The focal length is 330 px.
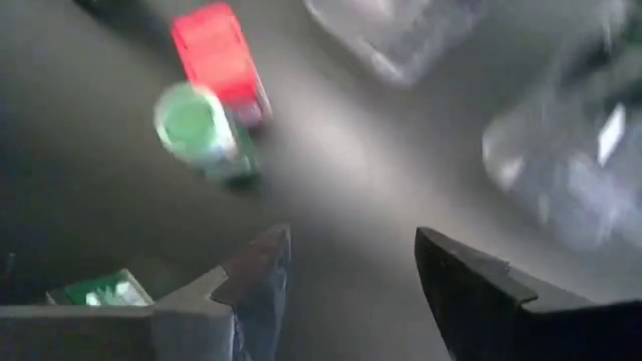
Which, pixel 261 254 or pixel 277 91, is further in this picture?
pixel 277 91

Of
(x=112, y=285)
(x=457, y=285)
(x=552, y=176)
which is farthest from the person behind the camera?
(x=552, y=176)

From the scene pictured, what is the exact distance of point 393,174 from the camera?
1.060ft

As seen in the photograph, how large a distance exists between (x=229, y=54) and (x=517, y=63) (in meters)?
0.299

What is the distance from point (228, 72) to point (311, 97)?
10.9 cm

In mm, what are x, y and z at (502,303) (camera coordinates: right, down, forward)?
(34, 23, 62)

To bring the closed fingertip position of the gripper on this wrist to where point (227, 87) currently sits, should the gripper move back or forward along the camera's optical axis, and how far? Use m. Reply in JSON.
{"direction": "forward", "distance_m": 0.128}

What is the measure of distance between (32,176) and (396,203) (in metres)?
0.354

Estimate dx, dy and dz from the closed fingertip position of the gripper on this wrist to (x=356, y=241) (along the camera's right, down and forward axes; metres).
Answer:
(0.021, 0.037, 0.204)

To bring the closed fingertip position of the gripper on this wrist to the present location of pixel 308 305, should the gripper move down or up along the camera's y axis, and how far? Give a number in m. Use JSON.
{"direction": "down", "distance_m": 0.095}

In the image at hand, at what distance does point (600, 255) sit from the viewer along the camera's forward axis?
0.319 metres

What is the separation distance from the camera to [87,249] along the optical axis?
302 millimetres

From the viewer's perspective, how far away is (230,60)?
0.240 metres

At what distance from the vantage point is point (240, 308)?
6.1 centimetres

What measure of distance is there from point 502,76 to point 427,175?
0.451ft

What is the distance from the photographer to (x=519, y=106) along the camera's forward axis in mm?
337

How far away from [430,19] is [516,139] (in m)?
0.157

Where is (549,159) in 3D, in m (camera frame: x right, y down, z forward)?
(0.231, -0.025, 0.330)

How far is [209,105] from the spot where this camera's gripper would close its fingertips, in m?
0.151

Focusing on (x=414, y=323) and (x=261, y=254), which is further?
(x=414, y=323)

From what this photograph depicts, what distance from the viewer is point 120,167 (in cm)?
31.3

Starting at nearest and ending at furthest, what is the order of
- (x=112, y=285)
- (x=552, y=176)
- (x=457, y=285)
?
(x=457, y=285)
(x=112, y=285)
(x=552, y=176)

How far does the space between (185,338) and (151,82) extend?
13.67 inches

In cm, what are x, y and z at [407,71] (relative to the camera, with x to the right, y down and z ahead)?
(8.7, -11.8, 33.7)

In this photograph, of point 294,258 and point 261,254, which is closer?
point 261,254

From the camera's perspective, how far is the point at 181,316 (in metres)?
0.042

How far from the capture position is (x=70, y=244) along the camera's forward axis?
302 mm
